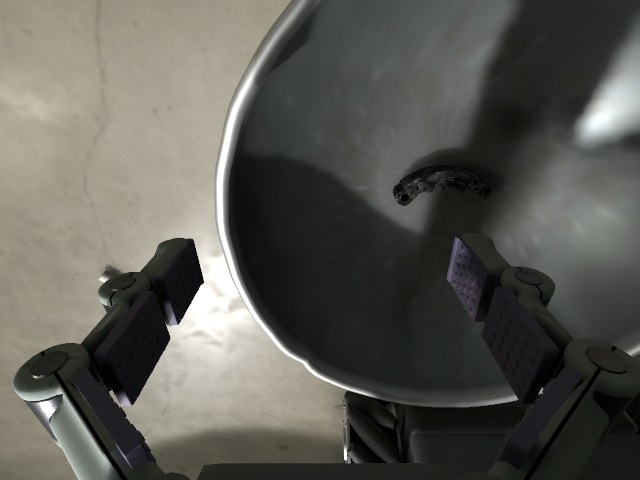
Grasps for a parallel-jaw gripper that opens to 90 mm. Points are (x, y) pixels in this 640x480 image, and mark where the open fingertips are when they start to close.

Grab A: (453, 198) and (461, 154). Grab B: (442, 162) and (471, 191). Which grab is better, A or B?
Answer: A

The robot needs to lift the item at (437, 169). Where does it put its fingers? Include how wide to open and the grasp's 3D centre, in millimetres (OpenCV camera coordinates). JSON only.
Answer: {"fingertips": [[437, 195], [441, 153]], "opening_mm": 41, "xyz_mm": [110, -60, 301]}

